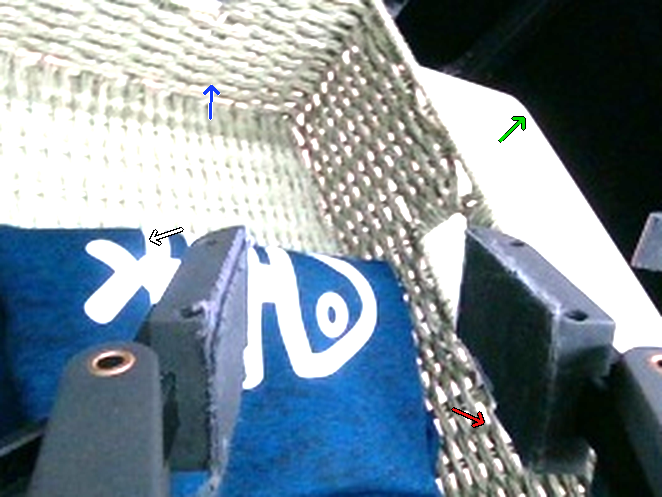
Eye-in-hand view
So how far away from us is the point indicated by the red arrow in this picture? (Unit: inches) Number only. 10.7
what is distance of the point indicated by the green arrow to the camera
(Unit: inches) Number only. 28.6
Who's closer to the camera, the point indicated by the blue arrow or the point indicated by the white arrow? point indicated by the white arrow
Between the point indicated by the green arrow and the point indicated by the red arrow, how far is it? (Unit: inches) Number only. 21.8
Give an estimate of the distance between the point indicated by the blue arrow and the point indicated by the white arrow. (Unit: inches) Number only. 6.8
